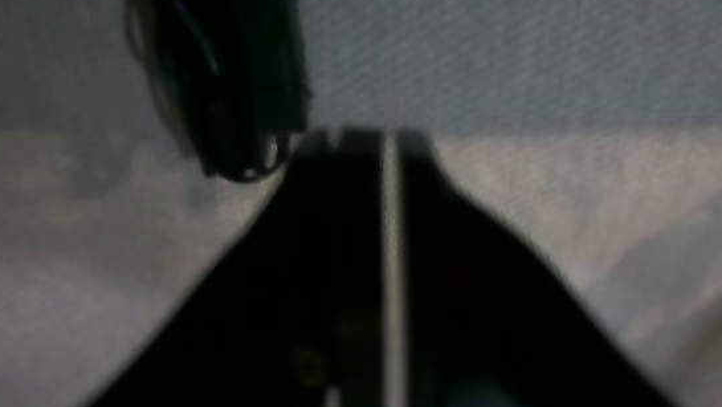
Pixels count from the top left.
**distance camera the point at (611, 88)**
67.0 cm

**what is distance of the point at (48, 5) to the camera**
62.5 cm

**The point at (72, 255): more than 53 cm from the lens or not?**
yes

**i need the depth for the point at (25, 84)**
67.3 cm

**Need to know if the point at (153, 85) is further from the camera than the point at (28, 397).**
no

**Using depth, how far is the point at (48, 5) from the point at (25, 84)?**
8.5 cm

